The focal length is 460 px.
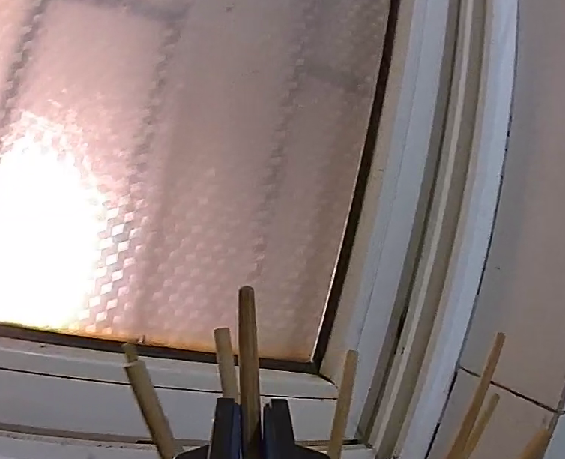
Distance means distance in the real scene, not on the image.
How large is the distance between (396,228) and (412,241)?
0.019 m

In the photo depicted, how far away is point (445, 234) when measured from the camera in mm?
341

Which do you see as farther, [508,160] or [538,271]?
[508,160]

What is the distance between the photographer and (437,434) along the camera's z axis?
0.329 meters

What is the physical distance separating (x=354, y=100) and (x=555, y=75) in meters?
0.169

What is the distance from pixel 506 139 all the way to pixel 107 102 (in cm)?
29.9

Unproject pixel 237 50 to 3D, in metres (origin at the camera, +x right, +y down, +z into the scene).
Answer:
(-0.031, -0.133, 0.322)

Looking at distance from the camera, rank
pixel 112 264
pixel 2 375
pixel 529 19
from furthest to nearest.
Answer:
pixel 529 19
pixel 112 264
pixel 2 375

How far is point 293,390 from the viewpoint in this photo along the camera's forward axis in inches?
13.40

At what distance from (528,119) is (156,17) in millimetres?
285

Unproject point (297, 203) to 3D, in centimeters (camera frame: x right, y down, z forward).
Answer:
(1.2, -2.0, 35.5)

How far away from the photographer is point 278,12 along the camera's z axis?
0.334 metres

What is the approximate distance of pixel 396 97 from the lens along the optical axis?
36.5 centimetres

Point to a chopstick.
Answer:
(249, 363)

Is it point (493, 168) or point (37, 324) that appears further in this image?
point (493, 168)

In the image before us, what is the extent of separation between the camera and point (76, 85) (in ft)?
0.896

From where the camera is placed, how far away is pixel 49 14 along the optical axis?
0.258 m

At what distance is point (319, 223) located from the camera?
36.5 centimetres
